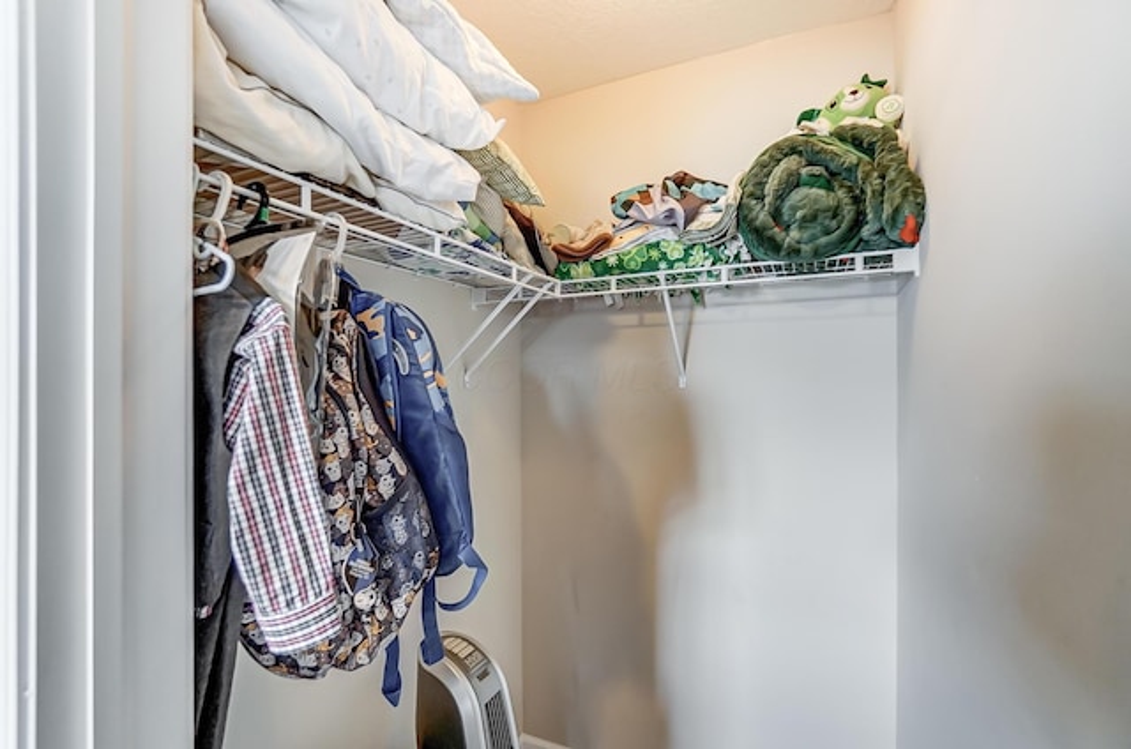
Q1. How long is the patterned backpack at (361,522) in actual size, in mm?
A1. 491 mm.

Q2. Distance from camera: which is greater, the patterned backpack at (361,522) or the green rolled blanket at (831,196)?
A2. The green rolled blanket.

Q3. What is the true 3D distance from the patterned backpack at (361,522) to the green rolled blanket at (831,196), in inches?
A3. 37.7 in.

